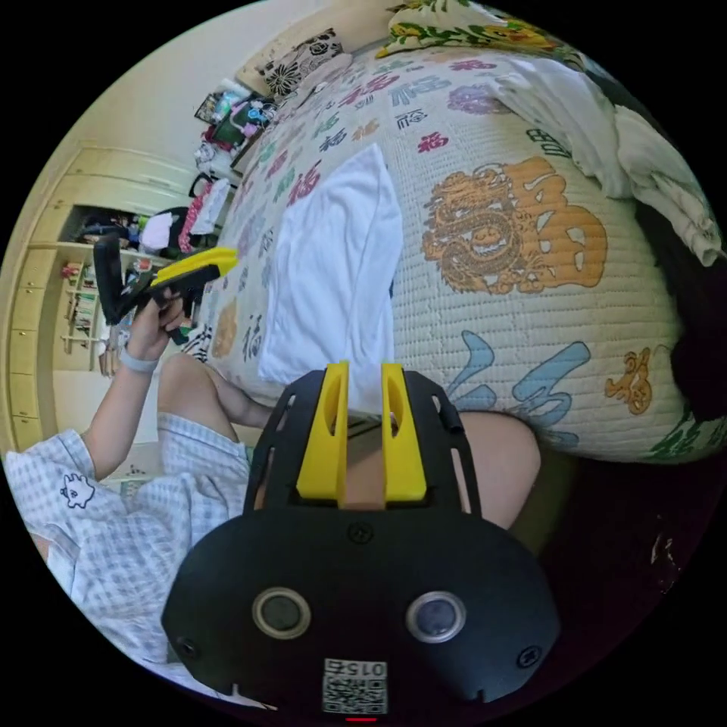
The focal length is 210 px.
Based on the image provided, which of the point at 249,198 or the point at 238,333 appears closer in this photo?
the point at 238,333

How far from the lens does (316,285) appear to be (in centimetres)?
27.9

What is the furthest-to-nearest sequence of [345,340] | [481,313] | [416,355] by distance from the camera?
1. [345,340]
2. [416,355]
3. [481,313]

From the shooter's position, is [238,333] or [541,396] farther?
[238,333]

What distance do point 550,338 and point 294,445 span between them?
20.5 cm

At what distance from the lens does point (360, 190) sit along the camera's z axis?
0.900 ft

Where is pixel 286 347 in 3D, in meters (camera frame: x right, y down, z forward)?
(-0.120, -0.033, 0.309)

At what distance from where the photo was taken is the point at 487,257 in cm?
17.3

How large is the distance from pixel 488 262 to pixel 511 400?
133mm

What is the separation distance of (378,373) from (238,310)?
504mm

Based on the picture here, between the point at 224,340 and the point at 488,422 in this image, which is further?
the point at 224,340

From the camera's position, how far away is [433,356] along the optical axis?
203 millimetres

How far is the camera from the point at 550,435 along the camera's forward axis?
147 millimetres

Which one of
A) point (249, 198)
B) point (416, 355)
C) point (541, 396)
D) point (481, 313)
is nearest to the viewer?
point (541, 396)

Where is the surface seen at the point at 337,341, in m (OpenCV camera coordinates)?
(-0.036, -0.035, 0.263)

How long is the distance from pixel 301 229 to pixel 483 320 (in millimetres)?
379

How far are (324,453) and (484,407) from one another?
16.6 cm

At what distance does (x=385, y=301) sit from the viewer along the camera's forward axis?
0.795 feet

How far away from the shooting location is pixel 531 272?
0.490ft

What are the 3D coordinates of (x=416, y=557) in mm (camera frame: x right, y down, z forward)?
(12, 46, 39)

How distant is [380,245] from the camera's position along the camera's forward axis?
248 millimetres

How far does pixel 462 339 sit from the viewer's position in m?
0.186

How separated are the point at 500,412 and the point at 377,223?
275 millimetres
